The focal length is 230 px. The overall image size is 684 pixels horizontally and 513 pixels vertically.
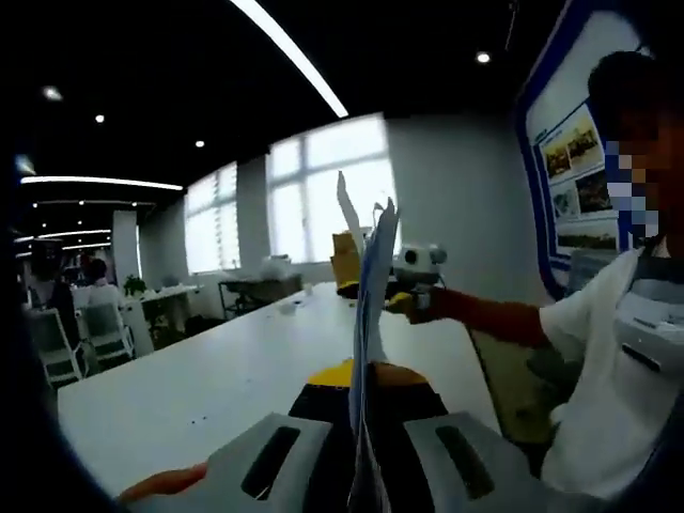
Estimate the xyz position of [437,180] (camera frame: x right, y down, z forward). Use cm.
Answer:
(80.2, -82.3, 222.0)

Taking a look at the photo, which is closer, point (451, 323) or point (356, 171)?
point (451, 323)

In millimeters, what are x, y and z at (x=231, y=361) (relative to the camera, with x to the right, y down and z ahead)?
(-339, 271, 462)

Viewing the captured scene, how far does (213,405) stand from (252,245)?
2954mm

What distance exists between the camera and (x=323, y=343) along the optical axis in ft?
1.80

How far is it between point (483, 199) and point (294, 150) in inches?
92.44

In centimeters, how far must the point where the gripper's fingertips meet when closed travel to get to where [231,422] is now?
37.7

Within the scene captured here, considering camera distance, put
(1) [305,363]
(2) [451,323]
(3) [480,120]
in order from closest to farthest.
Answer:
(1) [305,363] < (2) [451,323] < (3) [480,120]

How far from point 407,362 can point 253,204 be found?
120.58 inches

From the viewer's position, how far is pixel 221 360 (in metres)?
0.46

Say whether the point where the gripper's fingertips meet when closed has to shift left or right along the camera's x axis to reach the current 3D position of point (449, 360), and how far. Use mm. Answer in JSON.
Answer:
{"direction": "right", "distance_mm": 188}

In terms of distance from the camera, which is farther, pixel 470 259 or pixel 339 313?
pixel 470 259

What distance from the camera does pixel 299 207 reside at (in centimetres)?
270.1

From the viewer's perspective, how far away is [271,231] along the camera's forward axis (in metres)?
2.86

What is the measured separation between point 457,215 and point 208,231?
146.84 inches

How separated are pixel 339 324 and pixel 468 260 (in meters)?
2.07

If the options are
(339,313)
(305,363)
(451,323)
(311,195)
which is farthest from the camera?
(311,195)

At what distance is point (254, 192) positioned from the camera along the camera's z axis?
2.82 metres

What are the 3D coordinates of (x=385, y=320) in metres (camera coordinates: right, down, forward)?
(0.067, 0.186, 0.645)

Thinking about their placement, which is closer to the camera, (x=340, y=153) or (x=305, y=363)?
(x=305, y=363)

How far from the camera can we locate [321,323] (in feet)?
2.16

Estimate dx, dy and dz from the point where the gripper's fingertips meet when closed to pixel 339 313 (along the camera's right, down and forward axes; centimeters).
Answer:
(-7.4, 13.5, 59.2)

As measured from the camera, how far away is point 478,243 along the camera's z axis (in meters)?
2.24

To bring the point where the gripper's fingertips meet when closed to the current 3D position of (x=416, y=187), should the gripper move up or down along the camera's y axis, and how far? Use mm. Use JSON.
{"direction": "up", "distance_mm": 796}

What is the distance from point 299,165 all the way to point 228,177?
134.3 cm

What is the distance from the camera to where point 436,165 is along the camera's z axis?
2185 mm

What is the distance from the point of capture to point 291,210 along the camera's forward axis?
272.7 centimetres
